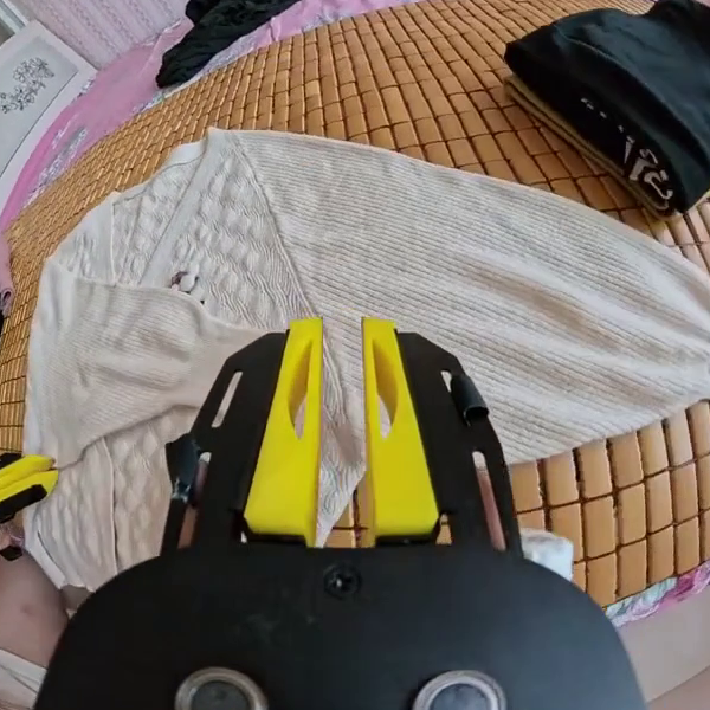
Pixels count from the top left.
Of point (620,193) and point (378,78), the one sitting further away is point (378,78).
Of point (91,547) and point (322,51), the one sitting further away is point (322,51).
Of point (223,47) and point (249,365), the one sitting further away is point (223,47).
Measured from the camera, point (101,79) is 0.861 metres away.
Taking depth into account, point (378,78) and point (223,47) are 0.492 metres apart.
